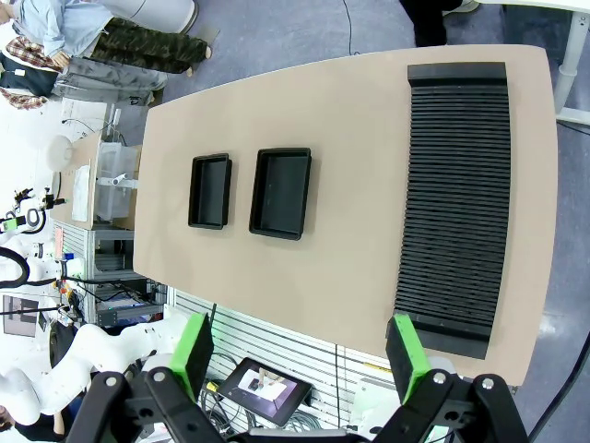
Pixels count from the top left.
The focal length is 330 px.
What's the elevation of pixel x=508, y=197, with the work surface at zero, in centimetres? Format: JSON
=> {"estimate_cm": 1.8}
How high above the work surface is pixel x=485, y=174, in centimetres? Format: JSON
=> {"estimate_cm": 1.9}
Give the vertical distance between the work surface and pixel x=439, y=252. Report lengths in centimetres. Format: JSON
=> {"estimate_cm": 2.0}
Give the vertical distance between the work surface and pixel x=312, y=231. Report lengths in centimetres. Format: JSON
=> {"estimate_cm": 0.0}
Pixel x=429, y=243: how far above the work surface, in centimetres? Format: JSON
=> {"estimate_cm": 2.0}
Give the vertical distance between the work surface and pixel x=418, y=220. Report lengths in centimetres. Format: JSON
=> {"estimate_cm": 1.9}
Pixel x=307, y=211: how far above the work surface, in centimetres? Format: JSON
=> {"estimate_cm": 0.0}
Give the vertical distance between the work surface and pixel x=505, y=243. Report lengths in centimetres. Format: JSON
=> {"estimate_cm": 1.7}
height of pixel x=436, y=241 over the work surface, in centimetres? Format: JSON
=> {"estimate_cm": 1.9}
